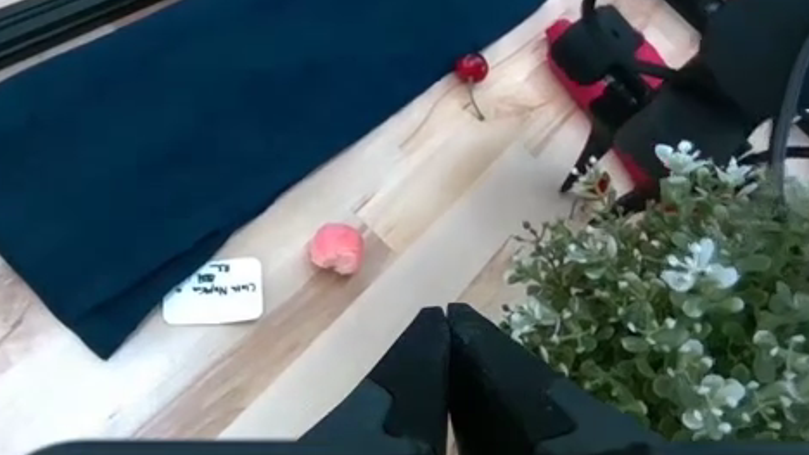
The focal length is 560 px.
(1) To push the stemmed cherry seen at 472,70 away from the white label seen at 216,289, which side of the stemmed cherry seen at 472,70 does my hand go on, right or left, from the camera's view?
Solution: Left.
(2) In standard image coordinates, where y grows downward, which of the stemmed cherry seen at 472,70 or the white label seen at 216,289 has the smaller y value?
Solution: The stemmed cherry.
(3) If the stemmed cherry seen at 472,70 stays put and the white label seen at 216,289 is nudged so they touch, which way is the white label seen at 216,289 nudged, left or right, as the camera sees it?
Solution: Right.
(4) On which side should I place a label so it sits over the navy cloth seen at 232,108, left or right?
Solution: Left.
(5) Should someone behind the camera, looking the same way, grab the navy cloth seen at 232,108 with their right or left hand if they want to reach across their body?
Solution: Right.
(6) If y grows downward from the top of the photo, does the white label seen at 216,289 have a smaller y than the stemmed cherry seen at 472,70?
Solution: No.
